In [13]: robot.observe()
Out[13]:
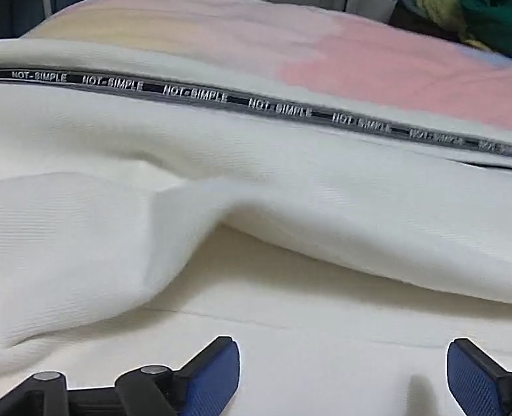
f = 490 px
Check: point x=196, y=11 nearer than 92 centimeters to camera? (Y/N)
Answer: Y.
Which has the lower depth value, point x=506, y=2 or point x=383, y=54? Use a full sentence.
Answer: Of point x=506, y=2 and point x=383, y=54, the lower depth value goes to point x=383, y=54.
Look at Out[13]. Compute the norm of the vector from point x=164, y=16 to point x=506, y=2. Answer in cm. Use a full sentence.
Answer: The real-world distance between point x=164, y=16 and point x=506, y=2 is approximately 116.7 centimeters.
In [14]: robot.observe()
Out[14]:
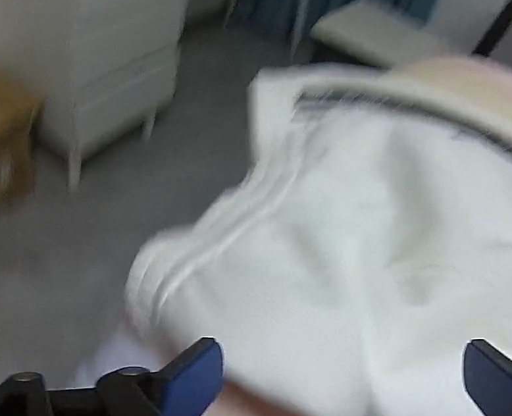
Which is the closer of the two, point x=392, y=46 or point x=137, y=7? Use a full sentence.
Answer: Looking at point x=392, y=46 and point x=137, y=7, what sits nearer the lens is point x=137, y=7.
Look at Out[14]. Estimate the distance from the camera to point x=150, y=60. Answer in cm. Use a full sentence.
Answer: The estimated depth of point x=150, y=60 from the camera is 126.3 centimeters.
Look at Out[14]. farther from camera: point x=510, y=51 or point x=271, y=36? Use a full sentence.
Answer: In terms of distance to the camera, between point x=510, y=51 and point x=271, y=36 the larger belongs to point x=271, y=36.
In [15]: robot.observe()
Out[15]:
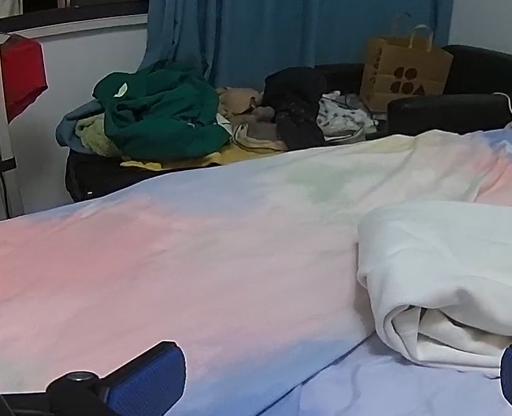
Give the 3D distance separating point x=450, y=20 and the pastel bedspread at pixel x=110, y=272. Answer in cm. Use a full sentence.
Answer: The distance from point x=450, y=20 to the pastel bedspread at pixel x=110, y=272 is 210.8 centimeters.
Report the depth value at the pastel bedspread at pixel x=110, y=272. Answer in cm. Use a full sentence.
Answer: From the lens, the pastel bedspread at pixel x=110, y=272 is about 58.4 centimeters away.
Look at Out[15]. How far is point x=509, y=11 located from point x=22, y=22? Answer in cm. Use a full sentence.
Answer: The actual distance between point x=509, y=11 and point x=22, y=22 is close to 197.1 centimeters.
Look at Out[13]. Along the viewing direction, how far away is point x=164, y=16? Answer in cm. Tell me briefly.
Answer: In camera coordinates, point x=164, y=16 has a depth of 46.1 centimeters.
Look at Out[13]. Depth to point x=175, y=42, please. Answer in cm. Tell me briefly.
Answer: In camera coordinates, point x=175, y=42 has a depth of 42.4 centimeters.
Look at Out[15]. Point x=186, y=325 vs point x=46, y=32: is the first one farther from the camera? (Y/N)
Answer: N.
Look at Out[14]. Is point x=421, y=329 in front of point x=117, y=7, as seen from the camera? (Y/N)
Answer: Y.
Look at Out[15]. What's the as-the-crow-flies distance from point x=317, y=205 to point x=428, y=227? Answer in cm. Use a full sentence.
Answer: Taking depth into account, point x=317, y=205 and point x=428, y=227 are 22.8 centimeters apart.
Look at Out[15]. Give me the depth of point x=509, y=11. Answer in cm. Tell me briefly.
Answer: Point x=509, y=11 sits 171.9 centimeters from the camera.
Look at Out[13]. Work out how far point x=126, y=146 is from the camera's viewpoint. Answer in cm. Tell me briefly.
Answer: Measured from the camera, point x=126, y=146 is 24.2 centimeters away.
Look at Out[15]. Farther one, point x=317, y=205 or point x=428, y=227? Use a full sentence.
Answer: Ranking point x=317, y=205 and point x=428, y=227 by depth, the farther comes out as point x=317, y=205.
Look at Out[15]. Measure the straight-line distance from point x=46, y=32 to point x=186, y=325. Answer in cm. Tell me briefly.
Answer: The Euclidean distance from point x=46, y=32 to point x=186, y=325 measures 164.5 centimeters.
